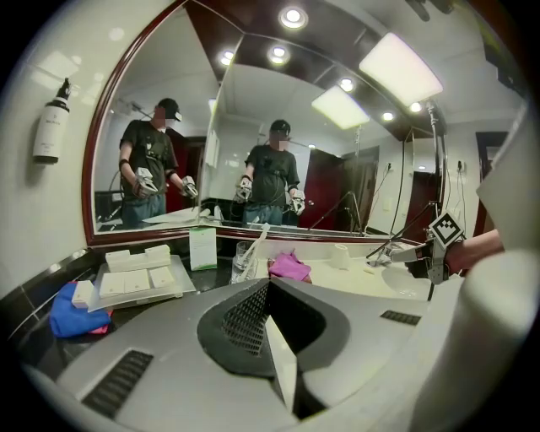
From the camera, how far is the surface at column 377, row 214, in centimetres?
128.6 centimetres
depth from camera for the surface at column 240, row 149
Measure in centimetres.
173.1 centimetres
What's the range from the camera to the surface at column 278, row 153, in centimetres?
108.6 centimetres
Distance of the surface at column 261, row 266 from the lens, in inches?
19.6 inches
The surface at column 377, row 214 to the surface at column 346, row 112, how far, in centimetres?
122.0 centimetres
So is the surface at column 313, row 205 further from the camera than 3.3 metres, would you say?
no
